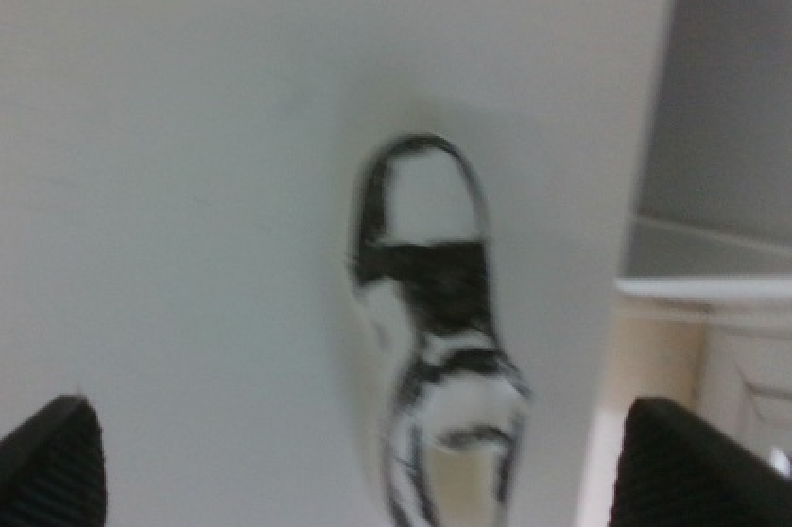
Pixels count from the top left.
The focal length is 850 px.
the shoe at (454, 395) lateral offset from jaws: Right 0.041 meters
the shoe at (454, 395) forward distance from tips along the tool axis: 0.151 meters
